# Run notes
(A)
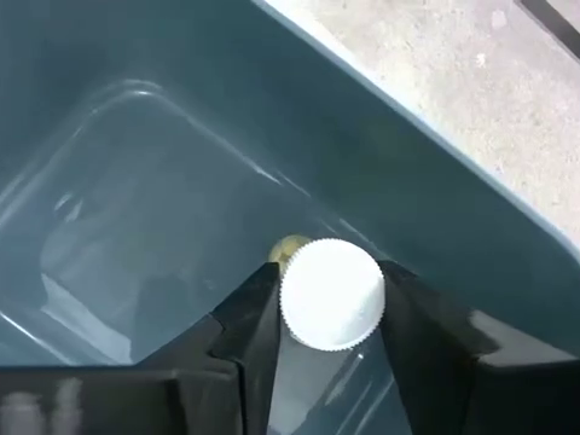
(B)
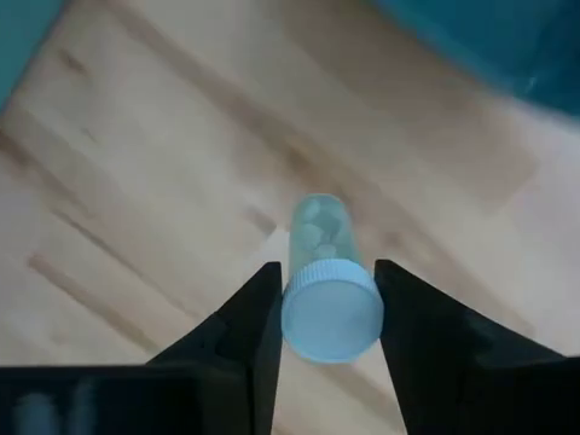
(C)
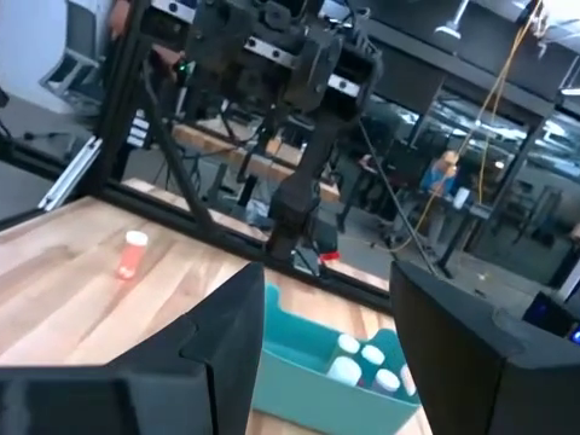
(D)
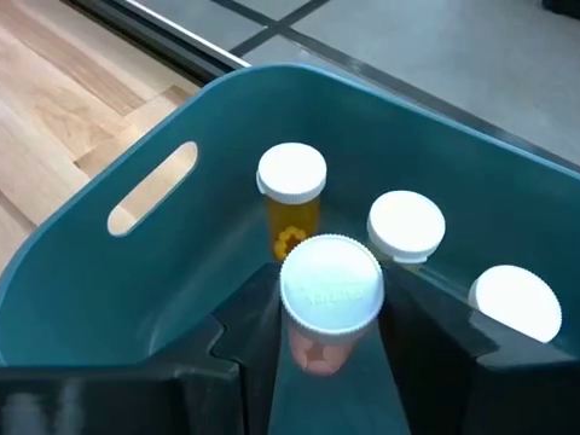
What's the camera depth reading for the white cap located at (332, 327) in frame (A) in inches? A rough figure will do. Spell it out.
four inches
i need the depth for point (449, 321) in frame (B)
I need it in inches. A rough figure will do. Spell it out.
three inches
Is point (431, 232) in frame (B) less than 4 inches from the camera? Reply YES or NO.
NO
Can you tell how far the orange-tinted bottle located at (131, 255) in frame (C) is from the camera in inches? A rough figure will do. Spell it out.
twenty inches
